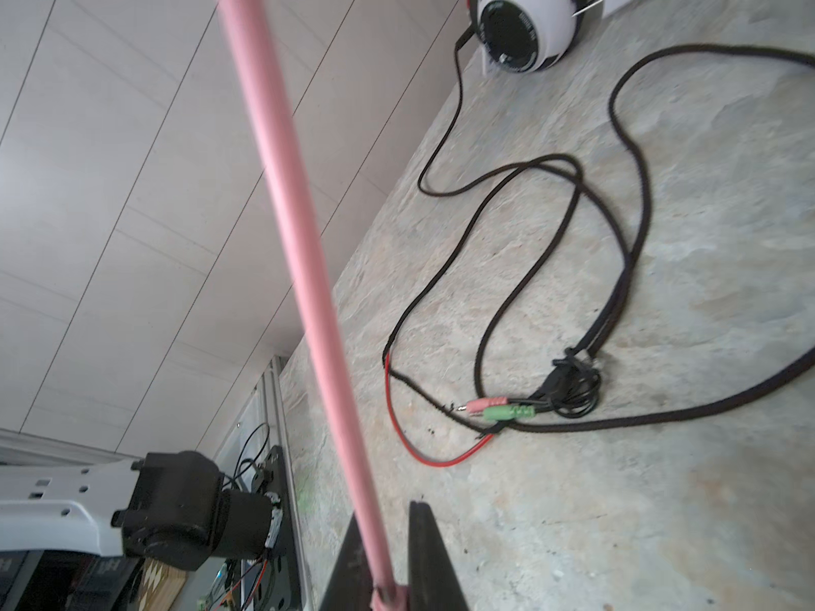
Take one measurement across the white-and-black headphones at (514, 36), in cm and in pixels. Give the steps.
Actual size ≈ 9.0 cm
Opposite edges: (478, 36), (576, 36)
Size in pixels = 576 − 478 = 98 px
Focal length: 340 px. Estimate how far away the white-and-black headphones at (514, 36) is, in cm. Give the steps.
Depth = focal length × actual size / size in pixels = 340 × 9.0 / 98 = 31.2 cm
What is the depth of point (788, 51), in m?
0.19
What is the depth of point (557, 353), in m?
0.22
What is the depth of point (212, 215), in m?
0.53
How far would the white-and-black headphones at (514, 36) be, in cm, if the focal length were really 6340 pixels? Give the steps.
Depth = focal length × actual size / size in pixels = 6340 × 9.0 / 98 = 582.2 cm
